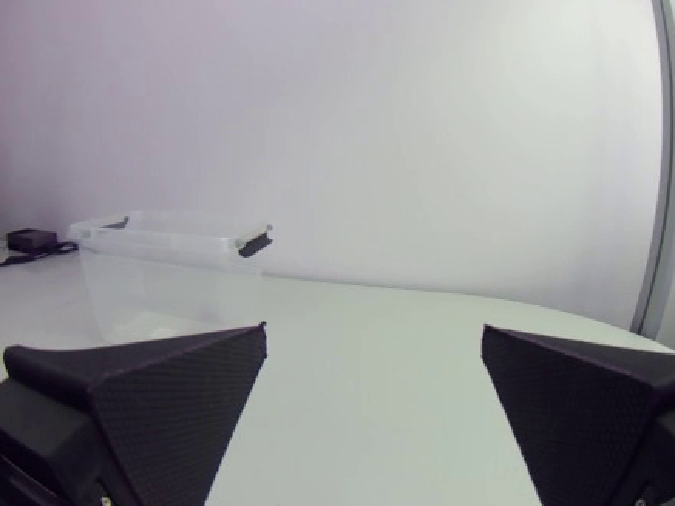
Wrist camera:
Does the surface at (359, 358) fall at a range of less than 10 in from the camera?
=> no
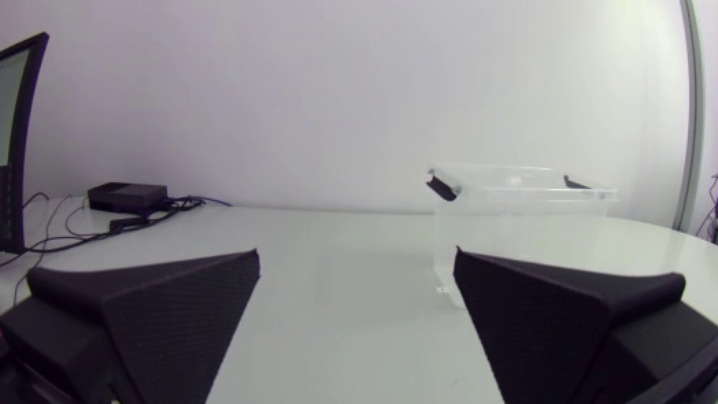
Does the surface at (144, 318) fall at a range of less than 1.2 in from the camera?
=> no
